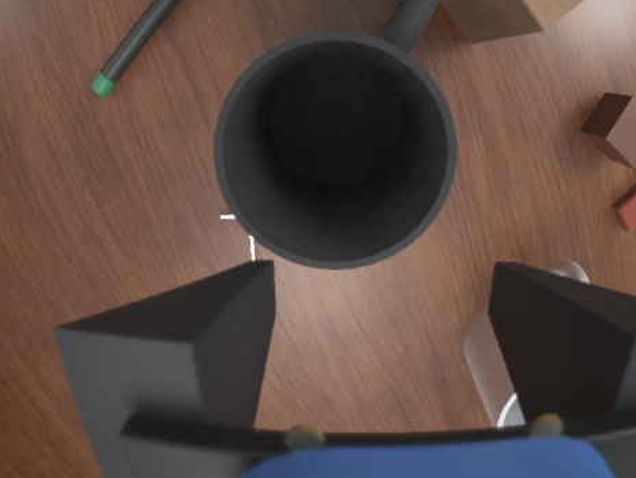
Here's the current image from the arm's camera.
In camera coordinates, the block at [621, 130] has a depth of 201 mm.
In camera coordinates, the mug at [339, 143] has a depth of 238 mm.
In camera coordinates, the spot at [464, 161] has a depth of 242 mm.
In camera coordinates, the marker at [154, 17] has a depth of 210 mm.
